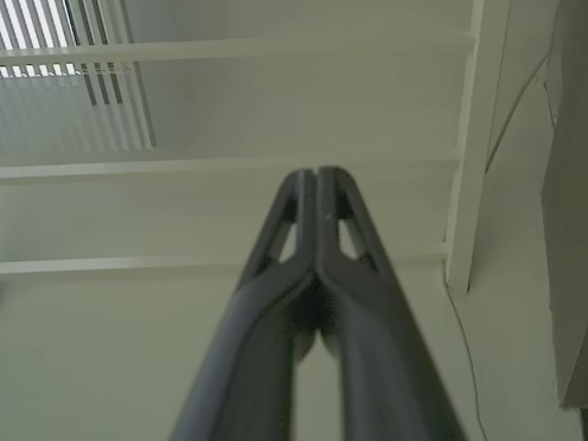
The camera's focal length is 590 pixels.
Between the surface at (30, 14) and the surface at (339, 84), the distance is 52.9 cm.
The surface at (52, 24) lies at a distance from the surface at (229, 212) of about 43.3 cm.
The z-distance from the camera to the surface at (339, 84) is 104.3 cm.
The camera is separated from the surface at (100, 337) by 105.8 cm.
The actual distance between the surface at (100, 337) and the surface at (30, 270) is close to 17.1 cm.
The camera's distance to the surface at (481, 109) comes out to 81.4 cm.
